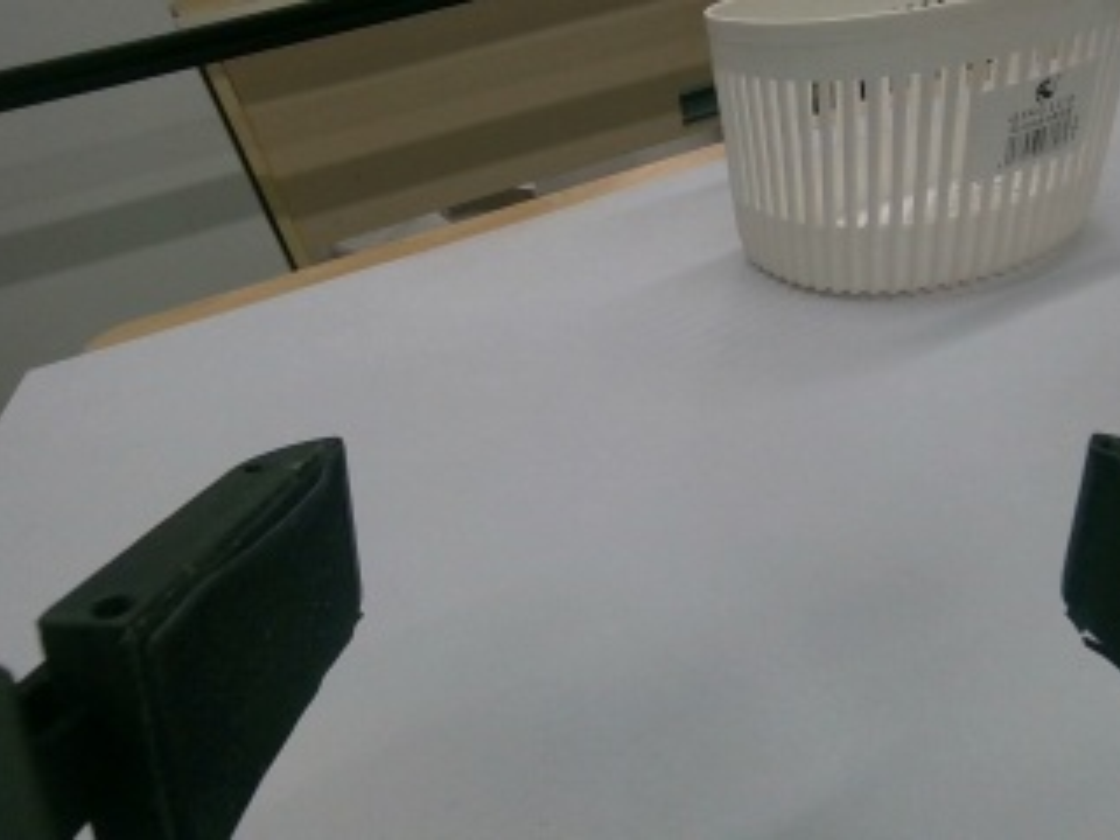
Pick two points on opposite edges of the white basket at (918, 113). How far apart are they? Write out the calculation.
Real size ≈ 13.6 cm
Edge pixels: (729, 147), (1104, 147)
Size in the image = 1104 - 729 = 375 px
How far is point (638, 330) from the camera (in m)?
0.306
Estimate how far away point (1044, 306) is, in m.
0.271
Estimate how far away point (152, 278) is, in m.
1.283
